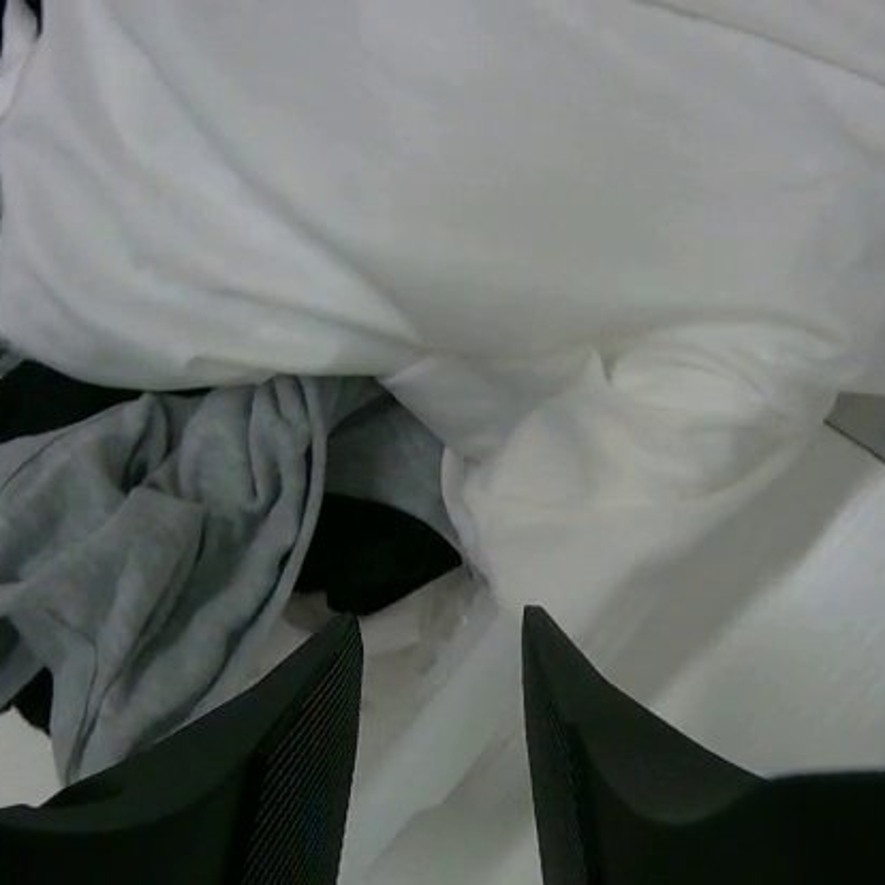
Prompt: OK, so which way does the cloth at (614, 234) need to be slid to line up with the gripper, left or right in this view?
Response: left

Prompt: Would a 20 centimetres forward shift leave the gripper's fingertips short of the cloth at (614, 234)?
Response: no

